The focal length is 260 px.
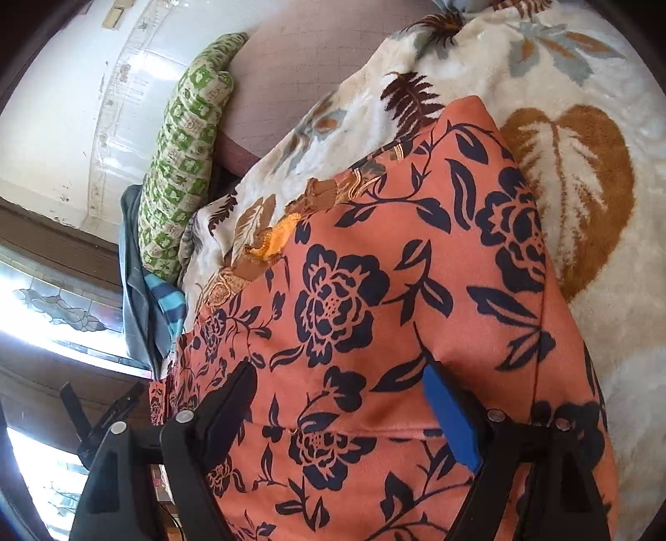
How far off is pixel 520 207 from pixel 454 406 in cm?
9.1

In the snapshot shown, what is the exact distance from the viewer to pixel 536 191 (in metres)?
0.105

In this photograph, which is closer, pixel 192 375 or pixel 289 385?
pixel 289 385

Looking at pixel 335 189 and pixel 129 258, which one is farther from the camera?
pixel 129 258

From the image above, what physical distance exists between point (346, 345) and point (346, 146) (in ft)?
0.684

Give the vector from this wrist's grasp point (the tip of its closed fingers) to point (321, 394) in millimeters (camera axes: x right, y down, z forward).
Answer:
(-11, 23, 12)

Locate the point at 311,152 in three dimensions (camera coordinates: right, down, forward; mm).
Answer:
(-34, -182, 292)

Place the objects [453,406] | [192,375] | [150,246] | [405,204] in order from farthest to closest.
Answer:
[150,246]
[192,375]
[405,204]
[453,406]

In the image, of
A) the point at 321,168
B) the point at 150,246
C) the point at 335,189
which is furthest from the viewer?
the point at 150,246

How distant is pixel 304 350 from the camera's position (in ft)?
0.531

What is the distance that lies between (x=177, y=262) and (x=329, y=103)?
0.508 metres

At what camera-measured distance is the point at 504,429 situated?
63 millimetres

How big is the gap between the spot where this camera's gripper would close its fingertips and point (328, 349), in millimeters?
18

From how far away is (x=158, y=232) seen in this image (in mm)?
462

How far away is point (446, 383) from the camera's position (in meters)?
0.091

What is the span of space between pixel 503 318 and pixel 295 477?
0.165 m

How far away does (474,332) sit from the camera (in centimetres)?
10.0

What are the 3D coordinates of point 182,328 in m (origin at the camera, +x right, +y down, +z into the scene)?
(-0.338, 0.076, 0.481)

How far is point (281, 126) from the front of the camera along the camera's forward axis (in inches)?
15.31

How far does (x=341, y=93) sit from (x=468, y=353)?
0.338 metres

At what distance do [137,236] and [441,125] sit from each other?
731 mm

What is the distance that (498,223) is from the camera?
3.79 inches

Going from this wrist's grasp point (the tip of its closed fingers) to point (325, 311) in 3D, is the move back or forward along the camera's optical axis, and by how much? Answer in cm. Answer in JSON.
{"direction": "forward", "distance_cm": 2.5}

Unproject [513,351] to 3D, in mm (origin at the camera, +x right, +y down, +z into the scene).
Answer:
(71, 23, 84)

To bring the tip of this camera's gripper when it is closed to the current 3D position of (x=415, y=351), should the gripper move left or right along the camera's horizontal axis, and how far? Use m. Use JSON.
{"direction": "right", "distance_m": 0.038}

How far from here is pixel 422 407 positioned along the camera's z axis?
0.108 m

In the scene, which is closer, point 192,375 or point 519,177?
point 519,177
